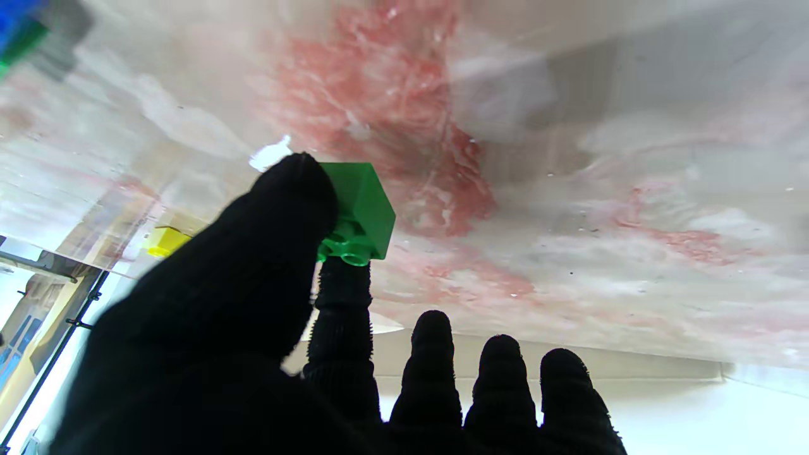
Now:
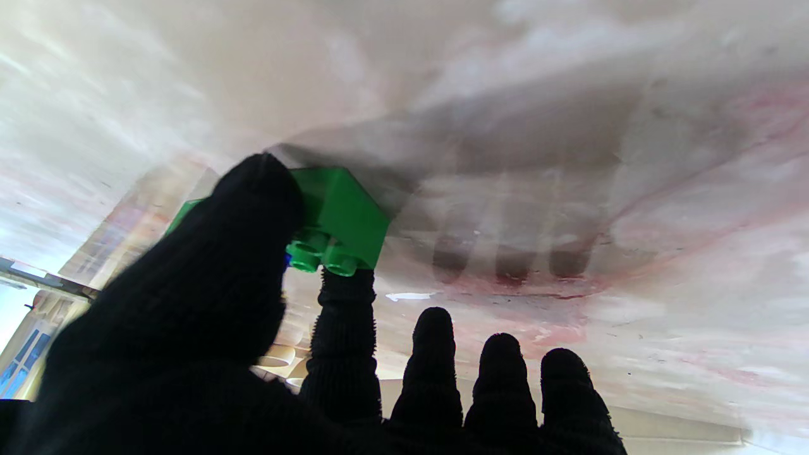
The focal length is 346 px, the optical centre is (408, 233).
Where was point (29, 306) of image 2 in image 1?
[22, 292]
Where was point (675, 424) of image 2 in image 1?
[648, 362]
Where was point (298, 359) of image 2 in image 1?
hidden
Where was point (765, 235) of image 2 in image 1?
out of view
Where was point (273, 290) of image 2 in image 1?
on the gripper
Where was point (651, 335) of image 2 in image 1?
[562, 170]
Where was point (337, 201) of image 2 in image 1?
moved
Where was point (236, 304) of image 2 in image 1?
on the gripper
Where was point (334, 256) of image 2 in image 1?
on the gripper
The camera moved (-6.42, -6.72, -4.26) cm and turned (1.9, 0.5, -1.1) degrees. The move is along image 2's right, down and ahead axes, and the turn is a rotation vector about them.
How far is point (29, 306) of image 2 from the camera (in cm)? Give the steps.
In image 1: (22, 292)
Lens distortion: too large to triangulate
Estimated depth ≈ 217.9 cm
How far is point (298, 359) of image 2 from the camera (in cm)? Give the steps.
In image 1: hidden, so can't triangulate
Estimated depth ≈ 71.4 cm
